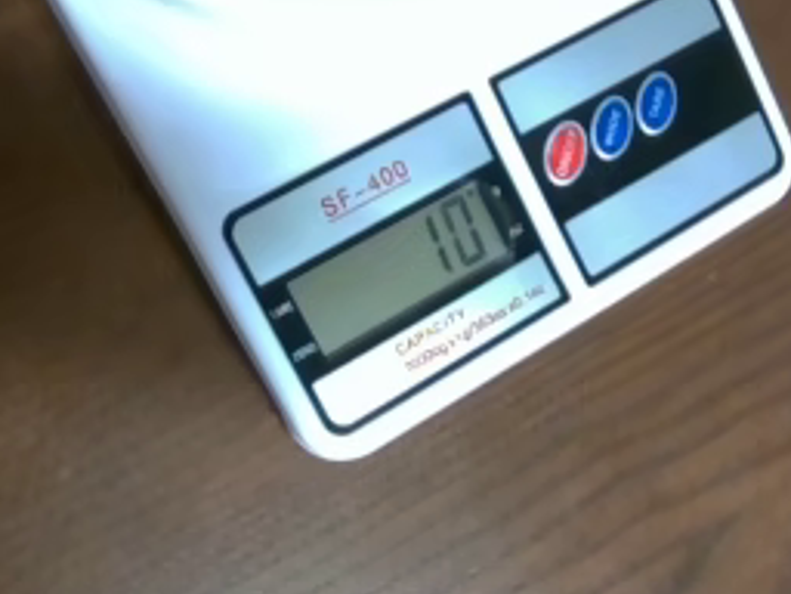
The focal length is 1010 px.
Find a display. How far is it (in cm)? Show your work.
Location: (440, 249)
Edges: (303, 318), (492, 220)
Apparent size = √((492 − 303)² + (318 − 220)²) = 213 px
Actual size ≈ 5.1 cm
Distance from the camera = focal length × actual size ÷ apparent size = 1010 × 5.1 ÷ 213 = 24.2 cm
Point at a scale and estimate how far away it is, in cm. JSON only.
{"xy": [446, 156], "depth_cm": 23.2}
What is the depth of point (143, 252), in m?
0.23
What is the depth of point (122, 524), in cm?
22.4
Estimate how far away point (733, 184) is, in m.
0.26
